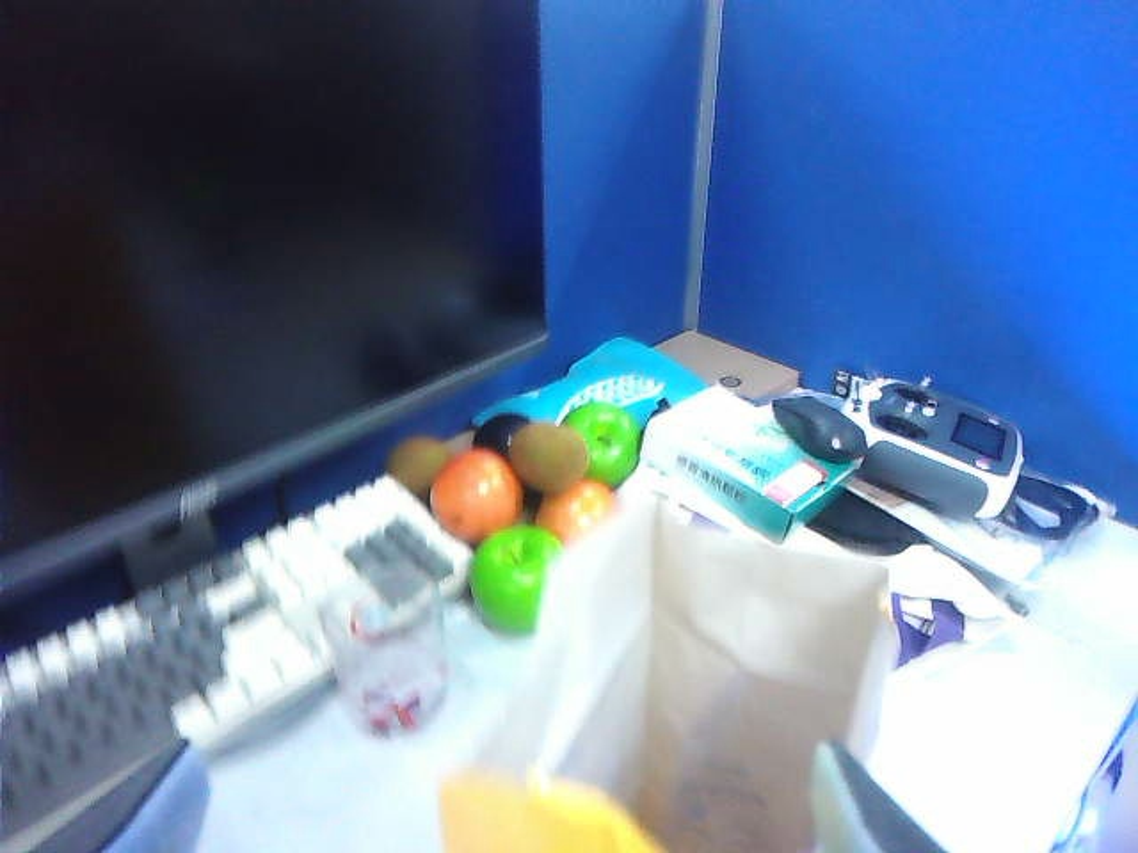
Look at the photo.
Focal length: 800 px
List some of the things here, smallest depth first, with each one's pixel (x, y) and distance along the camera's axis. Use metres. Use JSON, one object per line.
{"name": "yellow object", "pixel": [480, 813], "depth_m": 0.232}
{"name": "white paper bag", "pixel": [683, 672], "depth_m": 0.370}
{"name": "black monitor", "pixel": [240, 240], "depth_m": 0.476}
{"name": "clear plastic cup", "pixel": [390, 661], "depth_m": 0.529}
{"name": "white keyboard", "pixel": [235, 638], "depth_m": 0.587}
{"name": "green apple", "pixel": [509, 567], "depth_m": 0.616}
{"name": "brown kiwi", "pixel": [548, 457], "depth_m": 0.659}
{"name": "red apple", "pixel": [477, 493], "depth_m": 0.659}
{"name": "white and green box", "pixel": [731, 450], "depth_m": 0.672}
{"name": "black computer mouse", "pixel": [827, 434], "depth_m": 0.674}
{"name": "gray electronic device", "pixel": [959, 457], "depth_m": 0.691}
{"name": "green apple", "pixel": [610, 434], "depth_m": 0.717}
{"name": "brown kiwi", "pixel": [416, 461], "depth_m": 0.729}
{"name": "blue plastic package", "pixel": [628, 374], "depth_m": 0.882}

